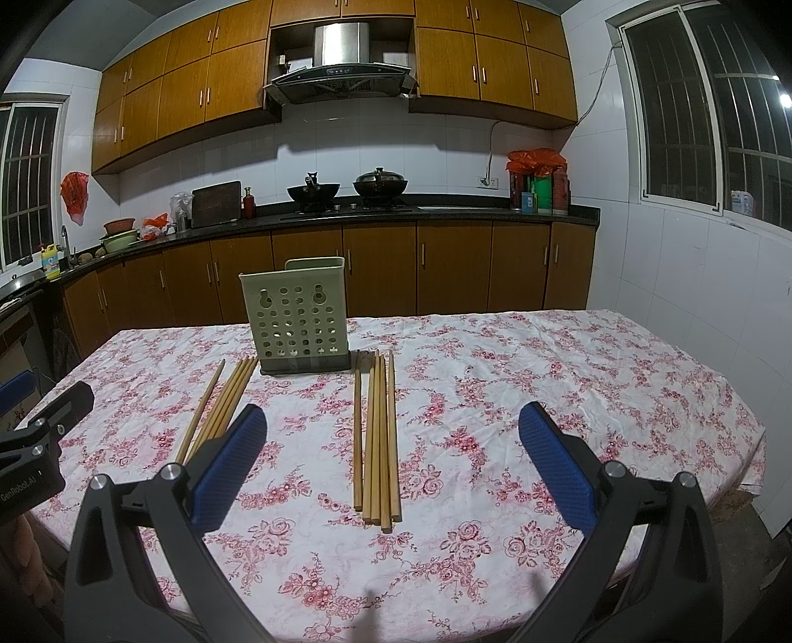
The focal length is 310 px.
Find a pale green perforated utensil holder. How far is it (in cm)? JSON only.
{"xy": [296, 316], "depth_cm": 37.6}
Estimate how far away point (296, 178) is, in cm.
187.4
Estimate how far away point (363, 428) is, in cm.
30.7
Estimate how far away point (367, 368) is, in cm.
41.9
